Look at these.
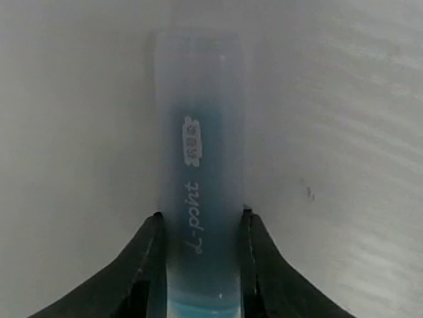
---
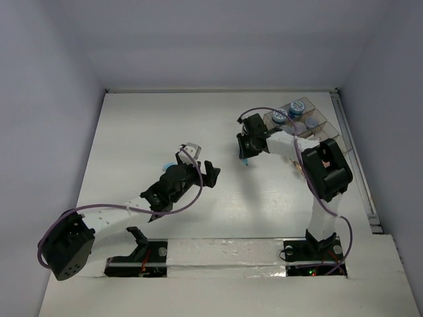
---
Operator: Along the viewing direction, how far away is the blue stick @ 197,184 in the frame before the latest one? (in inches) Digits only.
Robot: 5.3
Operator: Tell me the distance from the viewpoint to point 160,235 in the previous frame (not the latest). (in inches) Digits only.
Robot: 5.0
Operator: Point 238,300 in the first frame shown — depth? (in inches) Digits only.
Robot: 5.9
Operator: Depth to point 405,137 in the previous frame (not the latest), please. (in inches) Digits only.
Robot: 5.4
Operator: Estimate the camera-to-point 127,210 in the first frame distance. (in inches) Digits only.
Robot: 6.2
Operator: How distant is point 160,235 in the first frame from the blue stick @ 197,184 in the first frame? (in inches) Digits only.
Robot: 0.7
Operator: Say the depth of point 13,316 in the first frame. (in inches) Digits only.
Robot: 7.0
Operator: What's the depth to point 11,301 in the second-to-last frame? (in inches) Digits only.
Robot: 6.9
